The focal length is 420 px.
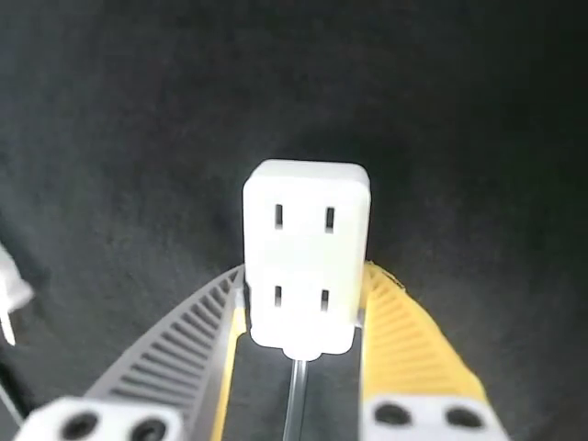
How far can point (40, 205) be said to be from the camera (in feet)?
0.467

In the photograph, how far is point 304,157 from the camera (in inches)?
4.75

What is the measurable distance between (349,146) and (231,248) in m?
0.050

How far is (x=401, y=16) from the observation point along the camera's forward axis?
10.4 centimetres

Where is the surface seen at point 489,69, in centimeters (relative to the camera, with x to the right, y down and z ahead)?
(5.1, -3.6, 10.4)

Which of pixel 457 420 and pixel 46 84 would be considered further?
pixel 46 84

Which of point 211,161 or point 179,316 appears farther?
point 211,161

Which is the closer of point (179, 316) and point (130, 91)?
point (179, 316)

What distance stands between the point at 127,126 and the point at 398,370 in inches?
3.97

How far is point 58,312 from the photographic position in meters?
0.158

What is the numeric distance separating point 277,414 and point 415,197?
97mm

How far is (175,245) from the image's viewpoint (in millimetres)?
139

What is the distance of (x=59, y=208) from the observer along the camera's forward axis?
0.464ft

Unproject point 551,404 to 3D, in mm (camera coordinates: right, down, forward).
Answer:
(86, 61, 135)

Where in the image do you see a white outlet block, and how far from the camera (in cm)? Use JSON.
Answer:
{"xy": [305, 220], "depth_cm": 10.2}

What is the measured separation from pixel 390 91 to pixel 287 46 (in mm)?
30

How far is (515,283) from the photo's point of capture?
0.123 m

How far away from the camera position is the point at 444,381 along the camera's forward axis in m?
0.081
